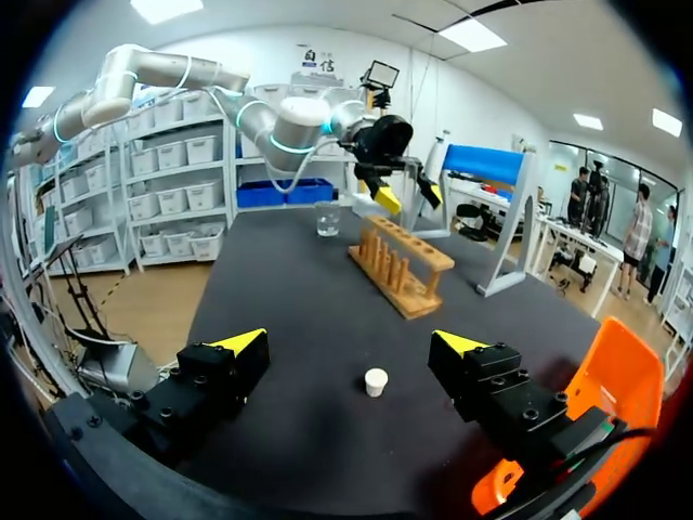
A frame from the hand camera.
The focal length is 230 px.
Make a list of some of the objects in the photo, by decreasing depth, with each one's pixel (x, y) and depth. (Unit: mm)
1. blue plastic bin: [306, 191], 1869 mm
2. white storage bin: [179, 245], 1698 mm
3. white storage bin: [206, 247], 1693 mm
4. white storage bin: [206, 196], 1658 mm
5. white storage bin: [174, 200], 1559 mm
6. white storage bin: [199, 150], 1493 mm
7. white storage bin: [172, 155], 1416 mm
8. white storage bin: [196, 105], 1290 mm
9. wooden test tube rack: [414, 299], 334 mm
10. white rubber stopper: [376, 379], 190 mm

